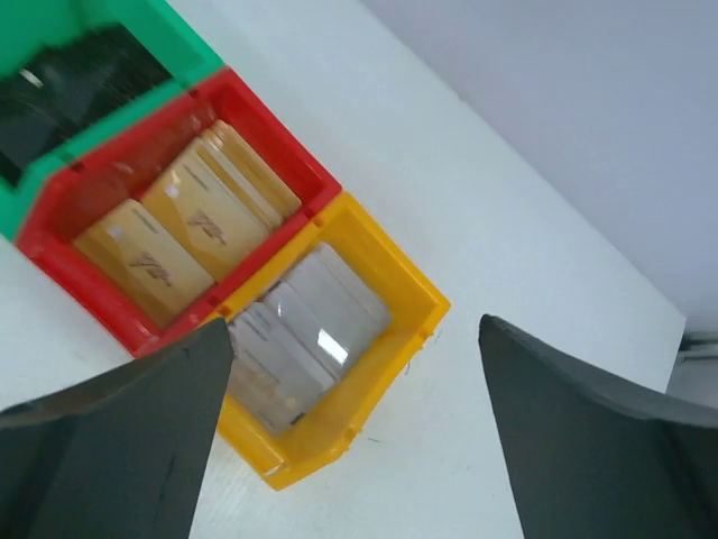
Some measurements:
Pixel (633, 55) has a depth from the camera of 14.3in.
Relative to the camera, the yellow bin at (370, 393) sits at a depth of 11.7in.
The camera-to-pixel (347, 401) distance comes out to 12.3in.
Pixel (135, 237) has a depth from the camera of 12.8in.
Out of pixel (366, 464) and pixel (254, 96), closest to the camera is pixel (254, 96).
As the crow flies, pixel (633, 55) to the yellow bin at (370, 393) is 13.8in.
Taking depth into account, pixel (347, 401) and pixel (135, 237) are 7.8in apart.
